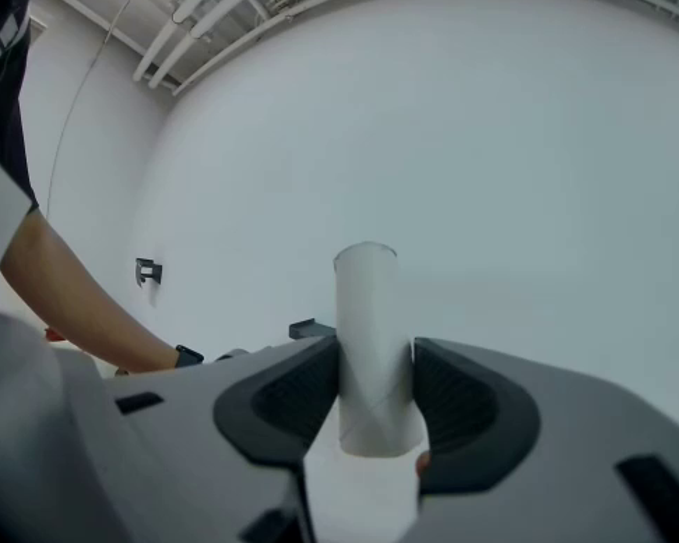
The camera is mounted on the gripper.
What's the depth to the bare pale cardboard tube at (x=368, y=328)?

10.9 centimeters

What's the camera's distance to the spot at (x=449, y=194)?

34.9 centimeters

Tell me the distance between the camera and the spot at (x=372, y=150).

42.9 centimeters

